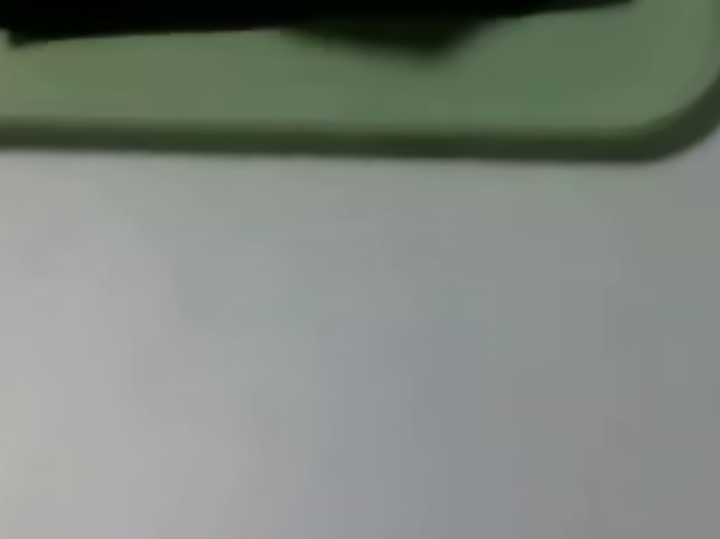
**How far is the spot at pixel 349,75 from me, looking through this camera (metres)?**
Along the camera's viewing axis, the spot at pixel 349,75 is 0.417 metres out.

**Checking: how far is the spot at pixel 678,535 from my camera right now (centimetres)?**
The z-distance from the camera to the spot at pixel 678,535 is 36.8 centimetres.

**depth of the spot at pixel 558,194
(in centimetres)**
From the lens, the spot at pixel 558,194 is about 40.2 centimetres away.

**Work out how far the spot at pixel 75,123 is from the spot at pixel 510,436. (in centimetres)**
distance from the spot at pixel 75,123 to the spot at pixel 510,436 is roughly 14.1 centimetres

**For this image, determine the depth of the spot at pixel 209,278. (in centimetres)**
The distance from the camera to the spot at pixel 209,278 is 40.4 centimetres.

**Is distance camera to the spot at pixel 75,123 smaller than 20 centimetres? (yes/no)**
No

